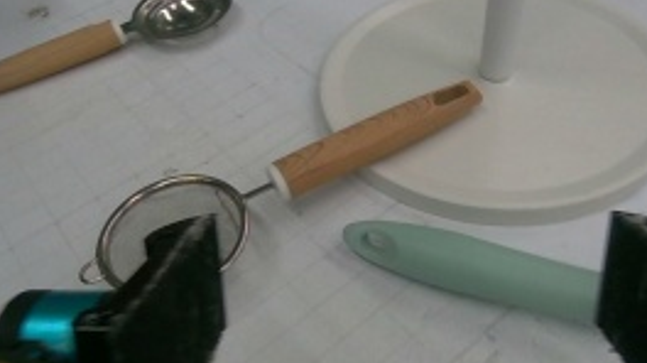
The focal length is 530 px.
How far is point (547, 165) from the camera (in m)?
0.265
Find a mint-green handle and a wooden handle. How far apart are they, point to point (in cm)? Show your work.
Mint-green handle: at (464, 266), depth: about 22.6 cm
Wooden handle: at (94, 40), depth: about 36.2 cm
Offset across the image: about 26.6 cm
Depth offset = 36.2 - 22.6 = 13.6 cm
Total distance = sqrt(offset across the image^2 + depth offset^2) = sqrt(26.6^2 + 13.6^2) = 29.9 cm
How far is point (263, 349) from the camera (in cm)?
23.0
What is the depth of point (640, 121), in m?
0.279
